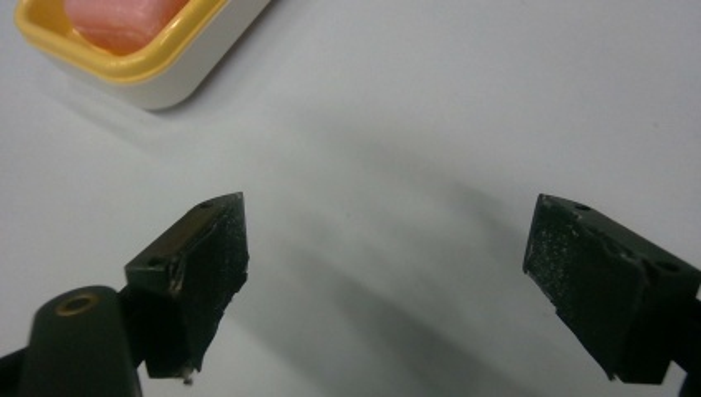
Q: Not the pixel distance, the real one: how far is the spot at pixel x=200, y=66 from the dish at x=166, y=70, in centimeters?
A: About 2.0 centimeters
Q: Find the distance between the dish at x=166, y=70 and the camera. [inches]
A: About 6.1 inches
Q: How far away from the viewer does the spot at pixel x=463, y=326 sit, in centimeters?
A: About 13.2 centimeters
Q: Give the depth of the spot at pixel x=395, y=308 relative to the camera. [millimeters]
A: About 137 millimeters
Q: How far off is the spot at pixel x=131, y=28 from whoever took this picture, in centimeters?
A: About 15.9 centimeters
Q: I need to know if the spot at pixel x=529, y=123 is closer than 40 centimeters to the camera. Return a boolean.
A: True
